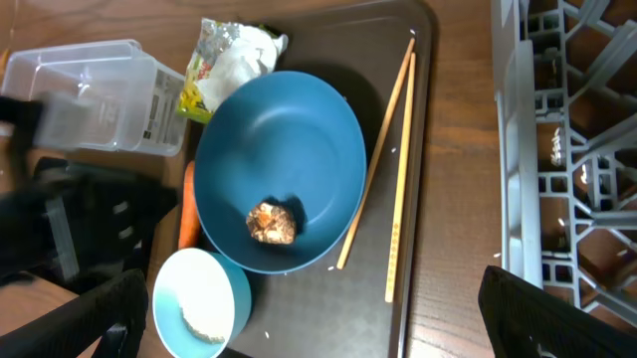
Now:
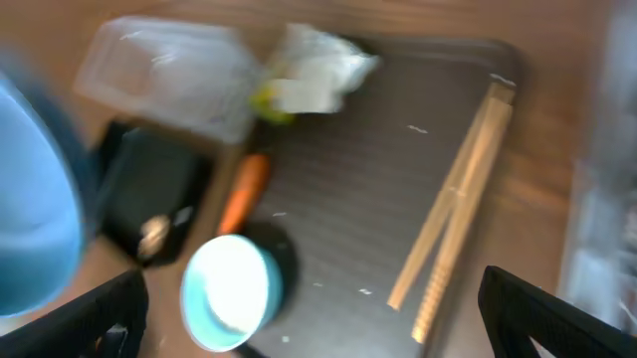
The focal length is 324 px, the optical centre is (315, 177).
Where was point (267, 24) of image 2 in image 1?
[181, 25]
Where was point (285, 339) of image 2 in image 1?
[267, 335]
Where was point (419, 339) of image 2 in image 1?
[390, 298]
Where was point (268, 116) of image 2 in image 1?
[198, 118]
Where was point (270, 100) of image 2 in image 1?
[198, 102]
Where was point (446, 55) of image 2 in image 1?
[359, 20]
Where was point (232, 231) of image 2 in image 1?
[188, 244]
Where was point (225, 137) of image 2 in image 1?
[165, 149]
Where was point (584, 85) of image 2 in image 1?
[488, 23]
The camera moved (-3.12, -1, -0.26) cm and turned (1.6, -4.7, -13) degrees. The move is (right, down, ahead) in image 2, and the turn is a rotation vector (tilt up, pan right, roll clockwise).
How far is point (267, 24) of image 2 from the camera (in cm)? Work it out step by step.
Match in image 1: (181, 25)
Lens distortion: small
Without the rotation = (181, 25) rotated by (-1.6, 4.7, 13) degrees = (247, 17)
Disparity in x = 247 - 267 = -20 px
Pixels from centre = 247 - 315 = -68 px
Depth = (focal length · move right - pixels from centre · move ahead) / disparity = (324 · (-3.12) - (-68) · (-0.26)) / (-20) = (-1010.88 - 17.68) / (-20) = -1028.56 / (-20) = 51.4 cm
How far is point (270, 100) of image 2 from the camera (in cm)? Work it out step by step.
Match in image 1: (198, 102)
Lens distortion: small
Without the rotation = (198, 102) rotated by (-1.6, 4.7, 13) degrees = (246, 92)
Disparity in x = 246 - 270 = -24 px
Pixels from centre = 246 - 315 = -69 px
Depth = (focal length · move right - pixels from centre · move ahead) / disparity = (324 · (-3.12) - (-69) · (-0.26)) / (-24) = (-1010.88 - 17.94) / (-24) = -1028.82 / (-24) = 42.9 cm
